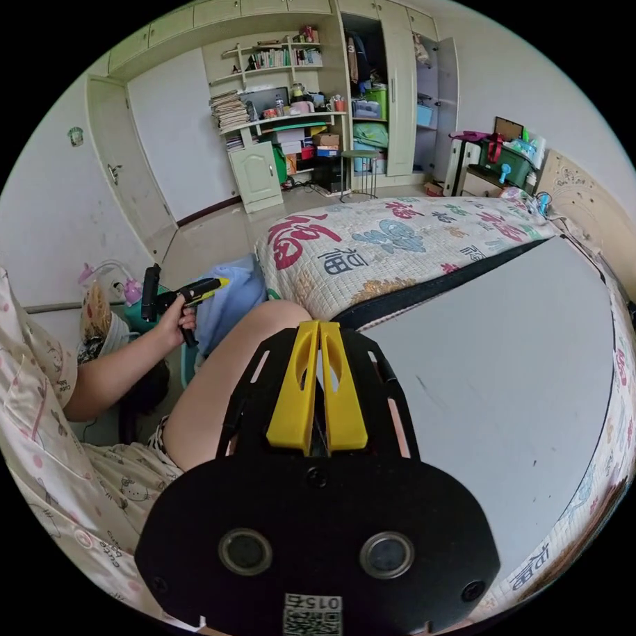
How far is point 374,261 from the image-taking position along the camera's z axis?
0.35m

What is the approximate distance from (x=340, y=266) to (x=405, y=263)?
127 mm

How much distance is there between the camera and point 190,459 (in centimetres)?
18.0

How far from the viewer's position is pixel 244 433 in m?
0.06

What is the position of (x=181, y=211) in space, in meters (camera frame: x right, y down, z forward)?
(-1.752, -1.388, 1.974)

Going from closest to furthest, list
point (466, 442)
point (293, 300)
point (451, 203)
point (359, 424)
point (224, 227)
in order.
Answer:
1. point (359, 424)
2. point (466, 442)
3. point (293, 300)
4. point (451, 203)
5. point (224, 227)

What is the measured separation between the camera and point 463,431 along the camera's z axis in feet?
0.49

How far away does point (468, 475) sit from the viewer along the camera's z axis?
0.12 m

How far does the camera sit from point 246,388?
0.08 metres

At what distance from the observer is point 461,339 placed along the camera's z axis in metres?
0.22

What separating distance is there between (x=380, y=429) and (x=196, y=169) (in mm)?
2819

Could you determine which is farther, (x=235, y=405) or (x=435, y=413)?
(x=435, y=413)

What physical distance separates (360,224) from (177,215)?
270.3cm

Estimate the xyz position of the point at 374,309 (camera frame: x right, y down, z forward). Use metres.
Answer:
(0.082, -0.013, 0.277)

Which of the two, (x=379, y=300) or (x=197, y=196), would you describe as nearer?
(x=379, y=300)

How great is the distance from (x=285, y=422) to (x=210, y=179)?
2.78 meters

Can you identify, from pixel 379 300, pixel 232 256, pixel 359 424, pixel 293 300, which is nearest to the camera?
pixel 359 424

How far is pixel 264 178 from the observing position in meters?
1.60

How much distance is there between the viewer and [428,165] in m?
1.96

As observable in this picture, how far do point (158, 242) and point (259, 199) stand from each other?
117.5cm

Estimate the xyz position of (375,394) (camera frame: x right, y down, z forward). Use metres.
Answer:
(0.023, 0.030, 0.072)

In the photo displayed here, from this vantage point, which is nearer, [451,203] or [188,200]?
[451,203]

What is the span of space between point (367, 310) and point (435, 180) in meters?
2.77
